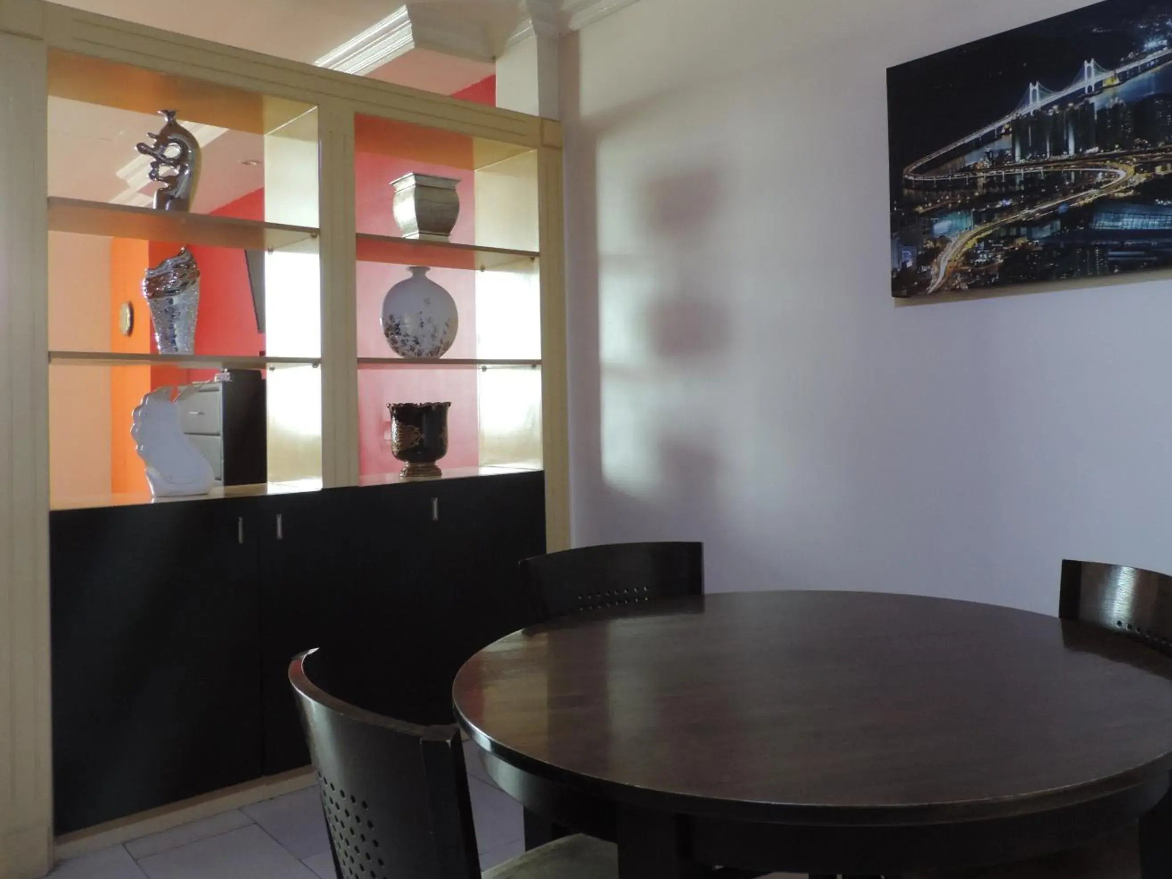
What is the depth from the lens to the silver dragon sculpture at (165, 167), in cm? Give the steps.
Opposite edges: (160, 111), (189, 210)
Actual span across the line of sight ≈ 30.5 cm
Apparent span = √((189 - 160)² + (210 - 111)²) = 103 px
Focal length ≈ 950 px
Depth = focal length × actual span / apparent span = 950 × 30.5 / 103 = 281.3 cm
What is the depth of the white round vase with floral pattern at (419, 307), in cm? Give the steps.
Opposite edges: (419, 266), (419, 359)
Actual span across the line of sight ≈ 32.2 cm
Apparent span = 359 - 266 = 93 px
Depth = focal length × actual span / apparent span = 950 × 32.2 / 93 = 328.9 cm
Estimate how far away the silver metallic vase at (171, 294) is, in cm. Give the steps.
Opposite edges: (181, 247), (181, 354)
Actual span across the line of sight ≈ 31.5 cm
Apparent span = 354 - 247 = 107 px
Depth = focal length × actual span / apparent span = 950 × 31.5 / 107 = 279.7 cm
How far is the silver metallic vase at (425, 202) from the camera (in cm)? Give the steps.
Opposite edges: (392, 206), (459, 206)
Actual span across the line of sight ≈ 23.7 cm
Apparent span = 459 - 392 = 67 px
Depth = focal length × actual span / apparent span = 950 × 23.7 / 67 = 336.0 cm
